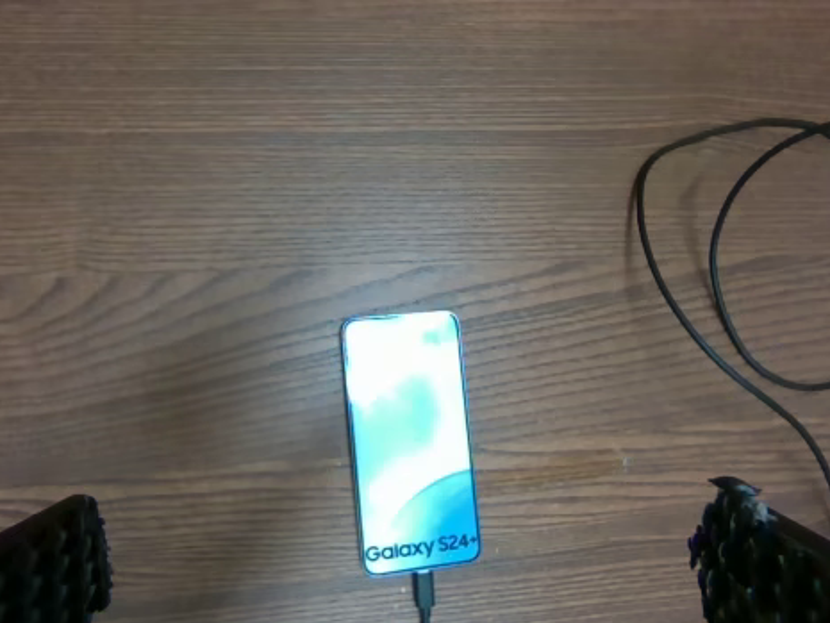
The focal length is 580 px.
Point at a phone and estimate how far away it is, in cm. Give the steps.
Pixel: (406, 390)
Endpoints: (398, 315), (422, 567)
Apparent size = √((422 − 398)² + (567 − 315)²) = 253 px
Physical size ≈ 15.6 cm
Depth = focal length × physical size ÷ apparent size = 580 × 15.6 ÷ 253 = 35.8 cm
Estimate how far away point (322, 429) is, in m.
0.36
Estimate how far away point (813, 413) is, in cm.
42.3
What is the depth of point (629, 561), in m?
0.39
